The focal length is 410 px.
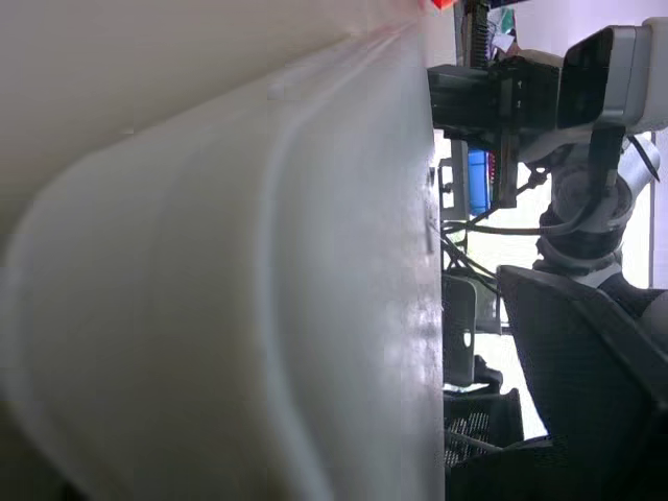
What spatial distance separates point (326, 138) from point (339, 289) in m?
0.028

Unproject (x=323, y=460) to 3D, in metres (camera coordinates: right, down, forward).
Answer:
(-0.002, 0.031, 0.061)

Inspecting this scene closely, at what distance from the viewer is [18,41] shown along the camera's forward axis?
61 millimetres

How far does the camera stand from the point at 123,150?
0.065m

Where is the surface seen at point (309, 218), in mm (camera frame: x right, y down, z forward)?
(-4, -5, 65)

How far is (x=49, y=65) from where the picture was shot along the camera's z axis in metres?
0.065

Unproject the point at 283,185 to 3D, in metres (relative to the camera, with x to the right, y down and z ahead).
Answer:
(-0.007, -0.010, 0.061)

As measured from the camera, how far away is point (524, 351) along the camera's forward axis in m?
0.087

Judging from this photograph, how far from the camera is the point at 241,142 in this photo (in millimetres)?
63

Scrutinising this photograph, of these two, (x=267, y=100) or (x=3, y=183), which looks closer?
(x=3, y=183)

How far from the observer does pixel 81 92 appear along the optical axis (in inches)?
2.73

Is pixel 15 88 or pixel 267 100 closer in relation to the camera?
pixel 15 88

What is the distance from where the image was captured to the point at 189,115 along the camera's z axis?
77 mm

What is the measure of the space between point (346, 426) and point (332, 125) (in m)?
0.057

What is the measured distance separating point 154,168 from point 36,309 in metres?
0.026

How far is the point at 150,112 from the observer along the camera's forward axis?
81mm

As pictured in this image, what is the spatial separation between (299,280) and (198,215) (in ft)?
0.055

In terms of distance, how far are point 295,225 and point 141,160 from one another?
0.085 feet

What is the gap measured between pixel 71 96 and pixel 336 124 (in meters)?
0.048

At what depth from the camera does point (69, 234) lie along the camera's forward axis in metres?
0.058
